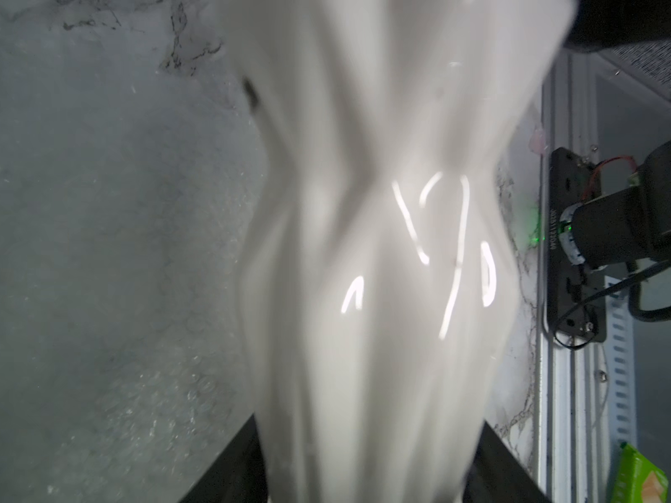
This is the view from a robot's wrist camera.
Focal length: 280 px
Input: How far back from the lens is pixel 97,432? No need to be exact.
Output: 0.16 m
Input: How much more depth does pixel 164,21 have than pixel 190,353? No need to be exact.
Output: 0.04 m
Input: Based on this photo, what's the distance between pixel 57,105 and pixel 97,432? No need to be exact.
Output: 0.18 m
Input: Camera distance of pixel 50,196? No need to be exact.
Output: 0.18 m
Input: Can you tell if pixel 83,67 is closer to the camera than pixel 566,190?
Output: Yes
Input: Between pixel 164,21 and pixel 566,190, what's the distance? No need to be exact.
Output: 0.39 m
